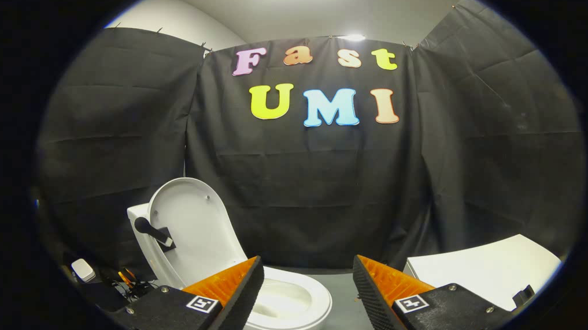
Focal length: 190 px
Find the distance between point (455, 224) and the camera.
61.8 centimetres.
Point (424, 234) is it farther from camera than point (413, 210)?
No.
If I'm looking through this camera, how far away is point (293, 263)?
122.4 centimetres.
